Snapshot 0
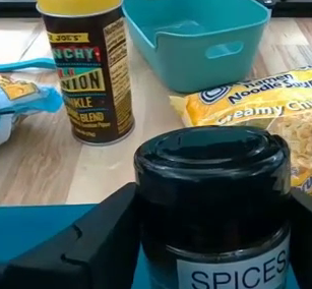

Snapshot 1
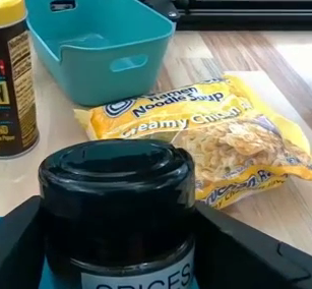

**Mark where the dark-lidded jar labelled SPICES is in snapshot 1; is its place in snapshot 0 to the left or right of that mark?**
Right

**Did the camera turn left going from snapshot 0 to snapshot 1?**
No

